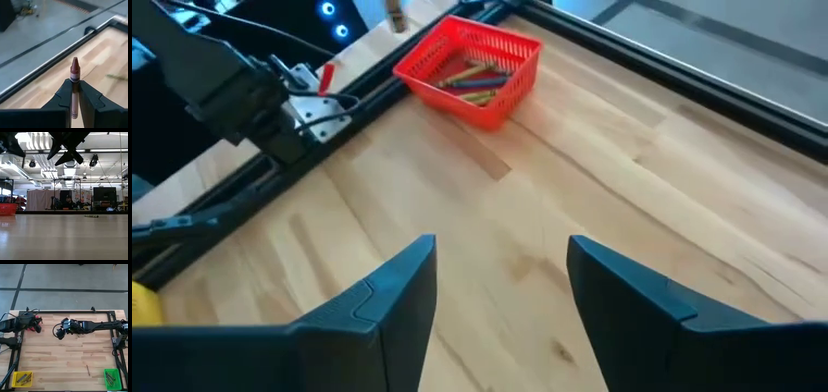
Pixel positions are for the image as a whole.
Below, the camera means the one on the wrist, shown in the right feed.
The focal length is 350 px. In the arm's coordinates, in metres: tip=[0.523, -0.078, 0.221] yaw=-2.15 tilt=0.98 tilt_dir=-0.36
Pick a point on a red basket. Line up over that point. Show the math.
Red basket: at (472, 67)
Where the gripper would land: (574, 360)
Gap right in the picture ≈ -0.080 m
Gap up in the picture ≈ 0.362 m
Picture right, in the arm's axes = (cos(yaw), sin(yaw)) = (cos(-2.15), sin(-2.15)) = (-0.547, -0.837)
Picture up, in the arm's axes = (-sin(yaw), cos(yaw)) = (0.837, -0.547)
Move = gap right · picture right + gap up · picture up = -0.080 · (-0.547, -0.837) + 0.362 · (0.837, -0.547) = (0.347, -0.131) m
Goal = tip + move = (0.523, -0.078) + (0.347, -0.131) = (0.870, -0.209) m
Distance to move = √(0.347² + (-0.131)²) = 0.371 m
Already lined up (within 0.02 m)? 0.371 ≥ 0.02, so no
